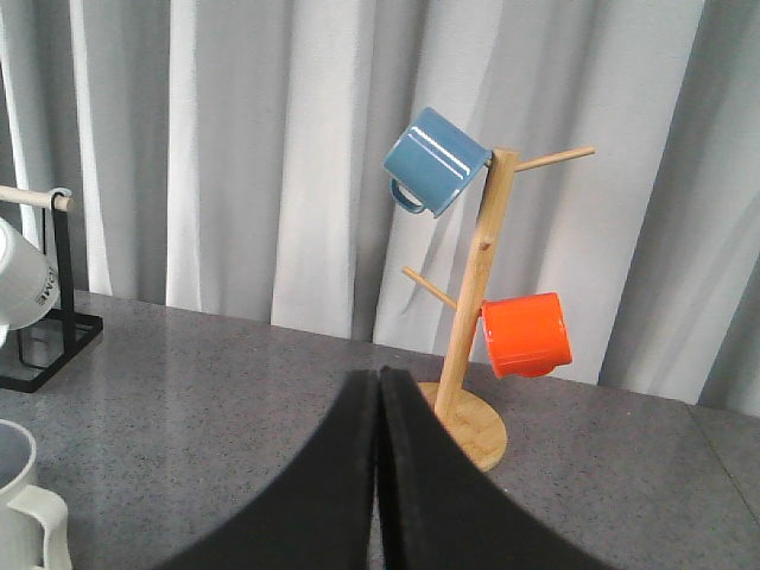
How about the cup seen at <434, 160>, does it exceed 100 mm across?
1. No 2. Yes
1
